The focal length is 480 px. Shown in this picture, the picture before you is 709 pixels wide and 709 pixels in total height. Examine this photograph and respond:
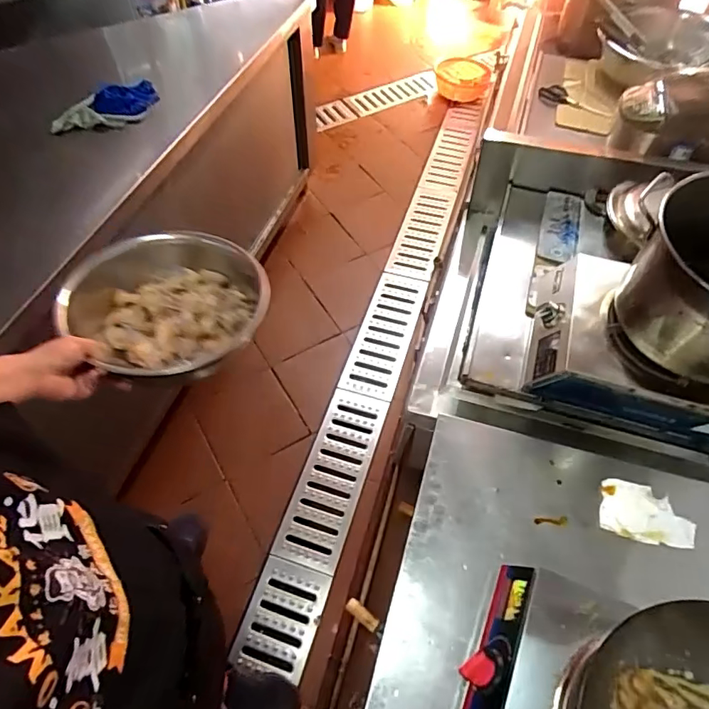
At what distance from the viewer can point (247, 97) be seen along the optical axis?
1.630 meters

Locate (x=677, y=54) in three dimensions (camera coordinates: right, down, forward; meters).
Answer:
(1.113, -1.034, 1.667)

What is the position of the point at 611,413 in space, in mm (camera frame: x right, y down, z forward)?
(499, 114, 941)

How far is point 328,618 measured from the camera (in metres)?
1.318

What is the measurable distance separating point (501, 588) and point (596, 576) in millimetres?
172

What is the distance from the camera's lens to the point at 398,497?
1351mm

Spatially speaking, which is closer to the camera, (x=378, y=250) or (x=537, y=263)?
(x=537, y=263)

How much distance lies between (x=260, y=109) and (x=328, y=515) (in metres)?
1.383

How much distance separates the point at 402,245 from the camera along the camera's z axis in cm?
215.2

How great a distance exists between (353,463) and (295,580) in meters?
0.387

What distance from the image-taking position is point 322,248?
209.5cm

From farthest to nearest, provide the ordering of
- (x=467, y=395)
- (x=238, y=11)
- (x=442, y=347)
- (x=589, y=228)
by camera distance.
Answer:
(x=238, y=11) → (x=442, y=347) → (x=589, y=228) → (x=467, y=395)

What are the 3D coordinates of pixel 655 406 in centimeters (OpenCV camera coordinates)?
(53.9, 9.4, 86.4)

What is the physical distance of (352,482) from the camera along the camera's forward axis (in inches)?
60.87

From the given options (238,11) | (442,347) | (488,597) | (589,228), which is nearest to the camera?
(488,597)

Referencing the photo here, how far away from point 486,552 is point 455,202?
5.967 ft

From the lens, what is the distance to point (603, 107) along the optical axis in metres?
1.538

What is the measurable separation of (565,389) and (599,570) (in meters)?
0.311

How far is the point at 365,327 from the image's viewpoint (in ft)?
6.246

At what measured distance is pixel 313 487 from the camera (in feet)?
5.063

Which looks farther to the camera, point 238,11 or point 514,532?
point 238,11

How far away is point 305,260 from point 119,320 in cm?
128.6

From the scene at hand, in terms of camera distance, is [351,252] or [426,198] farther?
[426,198]
